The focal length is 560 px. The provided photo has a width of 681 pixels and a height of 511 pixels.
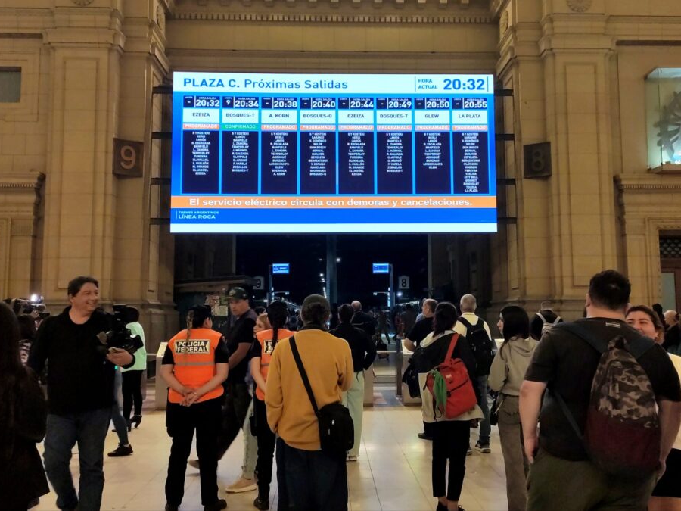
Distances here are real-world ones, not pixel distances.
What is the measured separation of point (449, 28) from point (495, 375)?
10.7 m

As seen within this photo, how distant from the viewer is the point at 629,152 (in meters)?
11.7

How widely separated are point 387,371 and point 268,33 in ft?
26.7

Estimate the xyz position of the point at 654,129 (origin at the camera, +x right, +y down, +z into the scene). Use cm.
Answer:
(654, -262, 1181)

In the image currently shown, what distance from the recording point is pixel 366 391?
368 inches

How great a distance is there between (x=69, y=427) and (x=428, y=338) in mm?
2647

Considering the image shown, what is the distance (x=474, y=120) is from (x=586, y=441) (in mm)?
10225

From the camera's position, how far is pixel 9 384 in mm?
2175

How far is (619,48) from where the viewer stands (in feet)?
38.7

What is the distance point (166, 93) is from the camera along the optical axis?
11616 mm

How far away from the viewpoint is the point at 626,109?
11.8 m

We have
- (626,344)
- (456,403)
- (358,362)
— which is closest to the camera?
(626,344)

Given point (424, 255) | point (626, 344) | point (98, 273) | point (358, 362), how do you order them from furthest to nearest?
point (424, 255) > point (98, 273) > point (358, 362) > point (626, 344)

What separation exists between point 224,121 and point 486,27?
6454 millimetres

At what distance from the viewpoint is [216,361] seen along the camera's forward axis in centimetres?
439

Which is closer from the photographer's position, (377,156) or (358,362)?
(358,362)

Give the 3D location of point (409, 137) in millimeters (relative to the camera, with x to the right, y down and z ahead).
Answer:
(1419, -2427, 11507)

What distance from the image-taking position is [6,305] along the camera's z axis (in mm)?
2291

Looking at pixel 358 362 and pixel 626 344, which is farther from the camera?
pixel 358 362

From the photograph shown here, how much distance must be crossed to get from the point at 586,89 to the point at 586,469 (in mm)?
10828

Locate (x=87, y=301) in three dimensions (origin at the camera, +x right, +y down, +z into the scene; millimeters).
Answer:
(-1682, 307, 3667)

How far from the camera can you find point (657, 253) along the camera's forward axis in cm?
1143

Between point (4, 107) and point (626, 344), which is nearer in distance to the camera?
point (626, 344)
